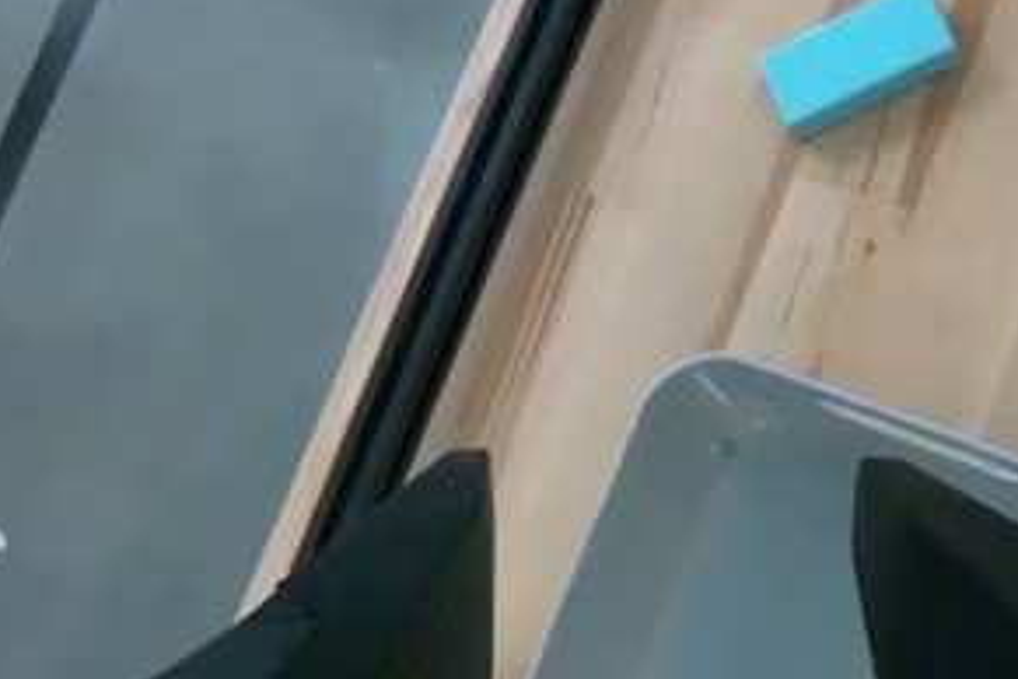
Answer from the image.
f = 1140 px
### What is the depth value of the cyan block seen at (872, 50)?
Roughly 14.9 inches.

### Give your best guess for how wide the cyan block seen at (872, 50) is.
I'd put it at 1.3 inches.

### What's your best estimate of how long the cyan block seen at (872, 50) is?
around 2.4 inches

